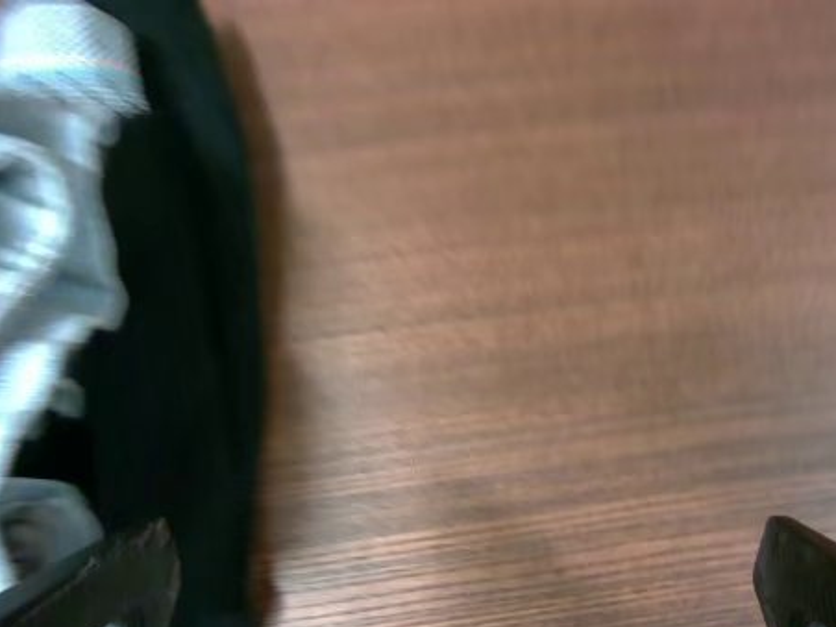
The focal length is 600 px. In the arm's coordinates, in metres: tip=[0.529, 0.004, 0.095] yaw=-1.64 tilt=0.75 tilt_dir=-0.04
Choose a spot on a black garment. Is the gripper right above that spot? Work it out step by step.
Black garment: pixel (159, 450)
Going straight down, the gripper lands at: (476, 530)
Error right in the picture ≈ -0.087 m
Error up in the picture ≈ 0.021 m
Picture right, in the arm's axes = (cos(yaw), sin(yaw)) = (cos(-1.64), sin(-1.64)) = (-0.069, -0.998)
Picture up, in the arm's axes = (-sin(yaw), cos(yaw)) = (0.998, -0.069)
Move = error right · picture right + error up · picture up = -0.087 · (-0.069, -0.998) + 0.021 · (0.998, -0.069) = (0.027, 0.085) m
New position = tip + move = (0.529, 0.004) + (0.027, 0.085) = (0.556, 0.089) m
Distance to move = √(0.027² + 0.085²) = 0.089 m
Lined up (within 0.02 m)? 0.089 ≥ 0.02, so no
